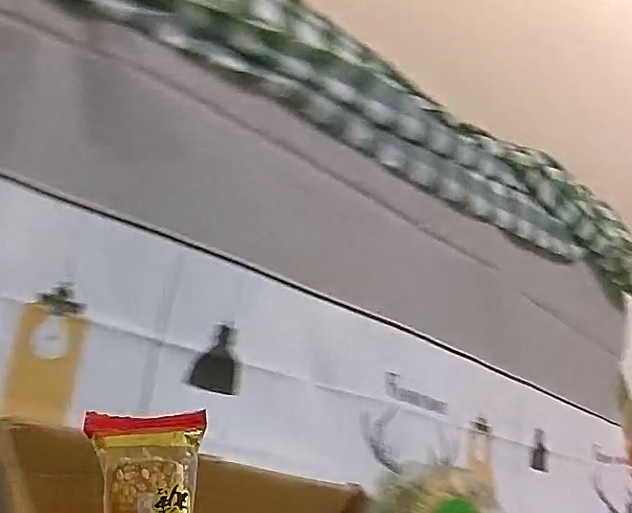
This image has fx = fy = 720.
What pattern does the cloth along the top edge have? It has a green and white checked pattern.
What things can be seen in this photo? Snack packet, cardboard box, checked cloth, printed sheet, wall
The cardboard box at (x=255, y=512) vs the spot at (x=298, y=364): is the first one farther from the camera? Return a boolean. False
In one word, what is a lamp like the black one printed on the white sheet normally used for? Lighting
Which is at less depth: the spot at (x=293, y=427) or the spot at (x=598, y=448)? The spot at (x=293, y=427).
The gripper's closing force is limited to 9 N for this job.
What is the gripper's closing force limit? 9 N
